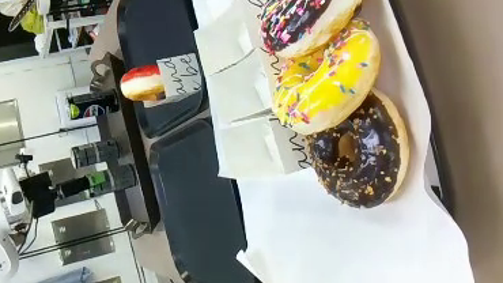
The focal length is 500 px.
From this photo, how wide is the glazed donut at pixel (x=143, y=82)? No need to be exact. 2 in
In this picture, how far from the camera is the paper at pixel (x=392, y=260)? No need to be exact. 14 in
Quick check: how far is the paper at pixel (x=392, y=260) from the glazed donut at pixel (x=143, y=82)? No need to be exact. 16 in
From this vantage point, how far off is the glazed donut at pixel (x=143, y=82)? No need to be exact. 25 in
